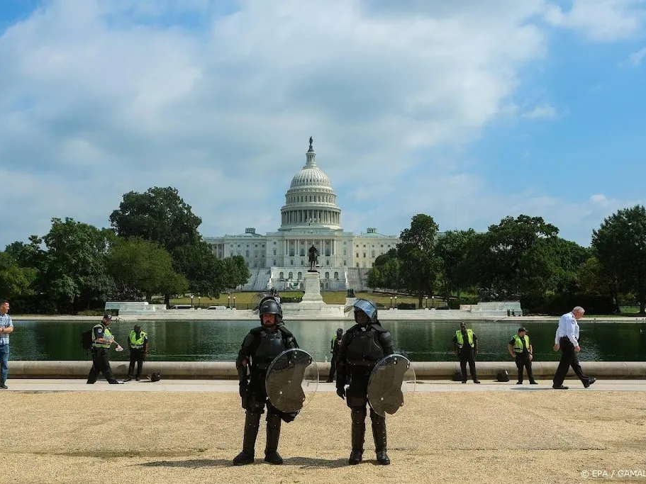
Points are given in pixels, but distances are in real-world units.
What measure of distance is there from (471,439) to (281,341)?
2.91 m

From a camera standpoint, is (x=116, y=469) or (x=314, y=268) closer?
(x=116, y=469)

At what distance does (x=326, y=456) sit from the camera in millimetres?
7844

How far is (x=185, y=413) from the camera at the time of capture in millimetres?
10503

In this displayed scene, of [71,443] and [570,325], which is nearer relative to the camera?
[71,443]

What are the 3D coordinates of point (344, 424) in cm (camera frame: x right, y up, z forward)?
(31, -258, 973)

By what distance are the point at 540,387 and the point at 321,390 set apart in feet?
14.7

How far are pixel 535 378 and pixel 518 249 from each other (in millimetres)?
52117

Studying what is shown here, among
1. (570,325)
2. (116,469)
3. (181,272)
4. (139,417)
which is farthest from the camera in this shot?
(181,272)

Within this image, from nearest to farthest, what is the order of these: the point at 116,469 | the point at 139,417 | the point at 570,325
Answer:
the point at 116,469, the point at 139,417, the point at 570,325

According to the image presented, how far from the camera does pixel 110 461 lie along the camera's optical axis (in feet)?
24.6

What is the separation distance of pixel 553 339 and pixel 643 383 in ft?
56.7

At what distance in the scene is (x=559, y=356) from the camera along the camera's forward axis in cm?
2286

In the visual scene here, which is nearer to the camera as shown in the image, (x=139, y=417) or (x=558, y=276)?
(x=139, y=417)

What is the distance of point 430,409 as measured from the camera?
425 inches

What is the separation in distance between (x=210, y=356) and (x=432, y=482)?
17.1 metres

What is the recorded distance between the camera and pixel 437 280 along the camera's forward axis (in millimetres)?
72183

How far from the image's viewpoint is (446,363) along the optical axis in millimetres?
15590

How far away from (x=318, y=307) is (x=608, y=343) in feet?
96.9

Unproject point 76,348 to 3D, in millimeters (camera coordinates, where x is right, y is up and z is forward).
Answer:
(-9352, -4032, 26081)

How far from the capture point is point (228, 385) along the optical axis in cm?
1411

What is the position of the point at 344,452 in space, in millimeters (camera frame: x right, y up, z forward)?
(256, -2452, 8042)

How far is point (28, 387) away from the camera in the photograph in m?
13.8
